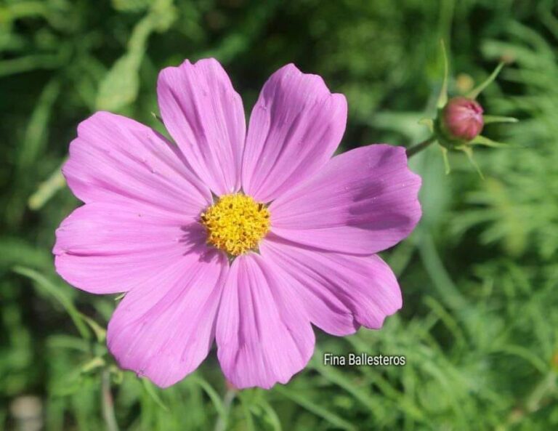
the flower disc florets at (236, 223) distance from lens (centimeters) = 20.4
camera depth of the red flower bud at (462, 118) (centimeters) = 19.8
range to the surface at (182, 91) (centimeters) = 19.5
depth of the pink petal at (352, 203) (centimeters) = 19.9
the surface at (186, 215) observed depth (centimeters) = 20.9
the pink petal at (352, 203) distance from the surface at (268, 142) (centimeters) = 2.1
